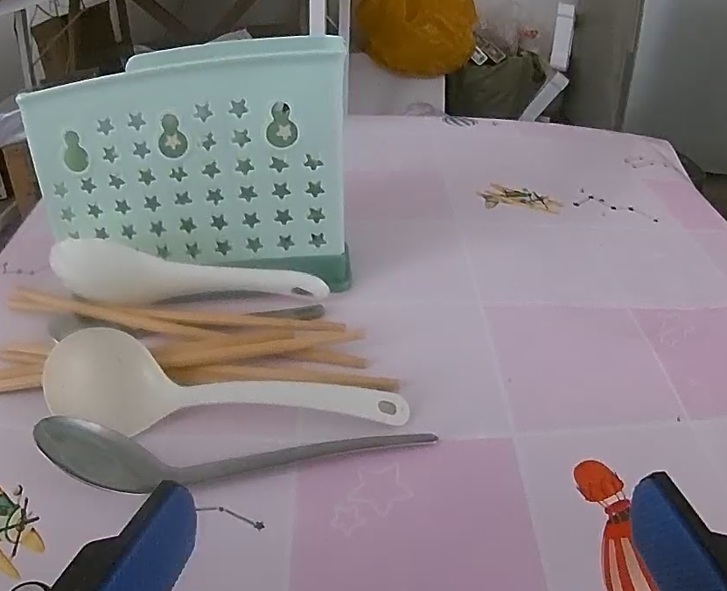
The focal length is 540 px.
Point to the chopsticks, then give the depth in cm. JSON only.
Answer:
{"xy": [206, 347], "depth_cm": 26.6}

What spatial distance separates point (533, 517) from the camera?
195 millimetres

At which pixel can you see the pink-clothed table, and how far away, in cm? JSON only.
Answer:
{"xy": [591, 371], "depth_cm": 26.3}

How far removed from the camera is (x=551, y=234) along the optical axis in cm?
38.1

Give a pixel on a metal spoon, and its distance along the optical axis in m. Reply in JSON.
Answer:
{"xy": [128, 463], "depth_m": 0.207}

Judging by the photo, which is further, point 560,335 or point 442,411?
point 560,335

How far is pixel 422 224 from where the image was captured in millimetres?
390

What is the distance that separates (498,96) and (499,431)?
6.037 feet

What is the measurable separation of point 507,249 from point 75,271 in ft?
0.910

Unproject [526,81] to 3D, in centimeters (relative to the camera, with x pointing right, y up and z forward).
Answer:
(60.0, 82.1, 187.1)

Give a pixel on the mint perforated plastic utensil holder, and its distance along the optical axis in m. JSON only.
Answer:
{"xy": [193, 170], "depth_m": 0.274}

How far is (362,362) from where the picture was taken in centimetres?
26.9

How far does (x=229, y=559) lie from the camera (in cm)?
18.4

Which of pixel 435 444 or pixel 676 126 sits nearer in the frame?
pixel 435 444

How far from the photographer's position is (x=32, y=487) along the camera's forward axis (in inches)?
8.06

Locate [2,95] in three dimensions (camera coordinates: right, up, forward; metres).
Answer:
(-1.506, 0.847, 1.755)

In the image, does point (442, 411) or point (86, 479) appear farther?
point (442, 411)

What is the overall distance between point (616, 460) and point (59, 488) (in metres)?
0.254

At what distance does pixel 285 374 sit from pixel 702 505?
0.206m

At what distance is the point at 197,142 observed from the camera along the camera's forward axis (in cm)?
26.4

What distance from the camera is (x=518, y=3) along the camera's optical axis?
1.898m
